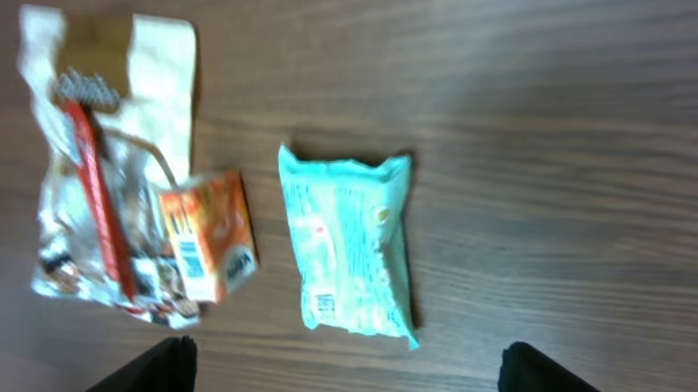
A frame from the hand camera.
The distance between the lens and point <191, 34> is 10.6 inches.
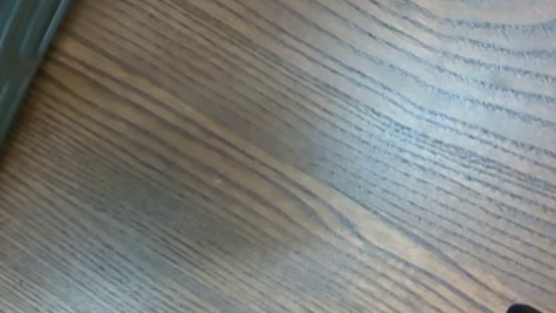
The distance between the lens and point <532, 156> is 10.0 inches.
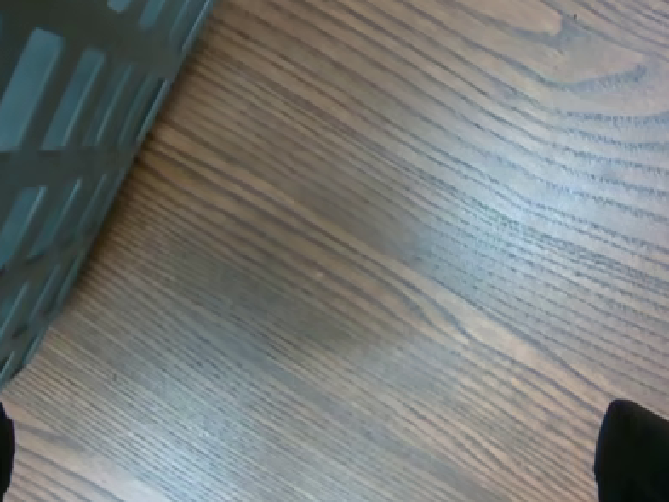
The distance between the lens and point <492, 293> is 9.9 inches.
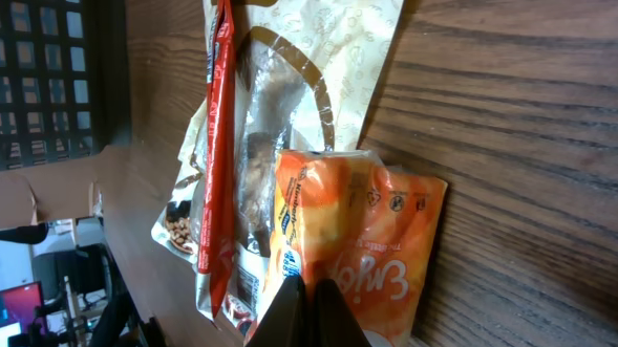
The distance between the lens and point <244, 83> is 5.5 inches.
